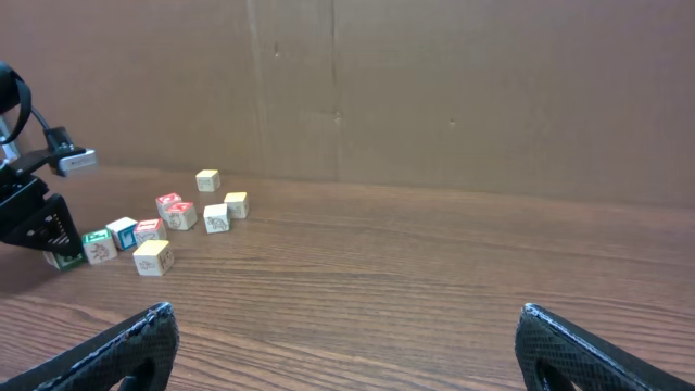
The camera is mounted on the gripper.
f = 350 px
<question>Please estimate how far the pale block at (153,255) lies ahead of the gripper tips along its pointing axis.
(A) 6.2 in (B) 10.3 in</question>
<answer>B</answer>
<question>Looking at the image, is the pale block at (153,255) situated on the gripper's left or right?
(A) left (B) right</question>
<answer>A</answer>
